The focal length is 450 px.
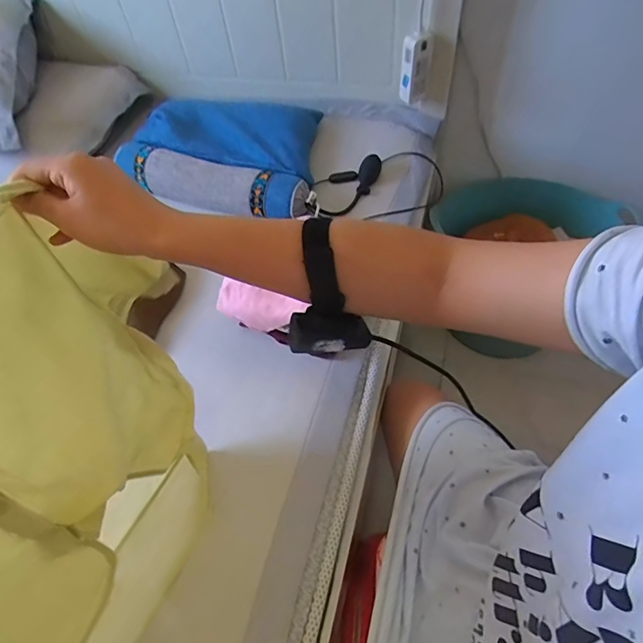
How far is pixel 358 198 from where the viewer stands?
0.868 m

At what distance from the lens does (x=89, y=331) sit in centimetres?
44.1

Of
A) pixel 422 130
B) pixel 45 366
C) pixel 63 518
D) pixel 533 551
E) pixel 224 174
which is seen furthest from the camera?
pixel 422 130

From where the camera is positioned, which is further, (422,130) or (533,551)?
(422,130)

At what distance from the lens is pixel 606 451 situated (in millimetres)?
267

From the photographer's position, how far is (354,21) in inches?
34.33

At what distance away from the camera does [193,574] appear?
1.828 feet

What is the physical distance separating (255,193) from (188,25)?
449 millimetres

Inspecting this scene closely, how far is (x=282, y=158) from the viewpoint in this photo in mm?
891

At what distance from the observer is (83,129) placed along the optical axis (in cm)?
103.0

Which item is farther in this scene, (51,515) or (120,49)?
(120,49)

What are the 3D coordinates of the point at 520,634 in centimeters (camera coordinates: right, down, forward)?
(14.1, 22.2, 32.2)

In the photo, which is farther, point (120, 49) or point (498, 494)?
point (120, 49)

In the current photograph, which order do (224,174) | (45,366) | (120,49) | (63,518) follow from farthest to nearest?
(120,49) → (224,174) → (63,518) → (45,366)

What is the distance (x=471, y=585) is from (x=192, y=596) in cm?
32.5

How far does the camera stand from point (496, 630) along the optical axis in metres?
0.341

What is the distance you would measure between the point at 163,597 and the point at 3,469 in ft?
0.852

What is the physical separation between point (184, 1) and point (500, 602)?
113.1 cm

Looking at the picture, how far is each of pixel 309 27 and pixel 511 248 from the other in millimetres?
804

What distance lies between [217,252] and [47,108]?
968mm

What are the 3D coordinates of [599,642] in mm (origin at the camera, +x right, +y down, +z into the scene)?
(156, 180, 254)

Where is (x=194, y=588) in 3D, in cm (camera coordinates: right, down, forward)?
(-15.4, 32.3, 54.9)

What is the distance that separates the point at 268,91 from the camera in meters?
1.030
